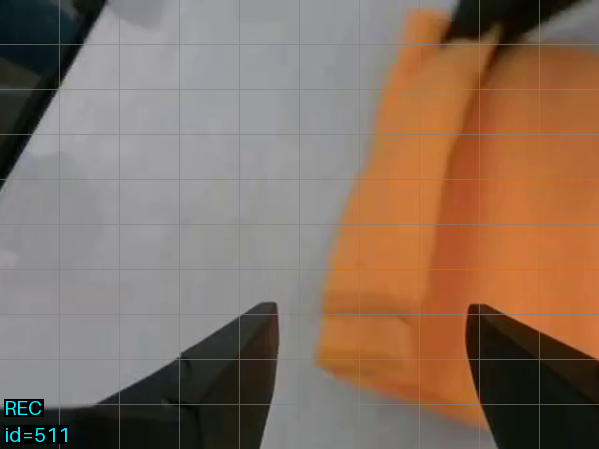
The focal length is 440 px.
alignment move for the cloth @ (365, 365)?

0.1 centimetres to the left, then 3.1 centimetres down

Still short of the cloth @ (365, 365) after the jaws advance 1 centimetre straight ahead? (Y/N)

Y

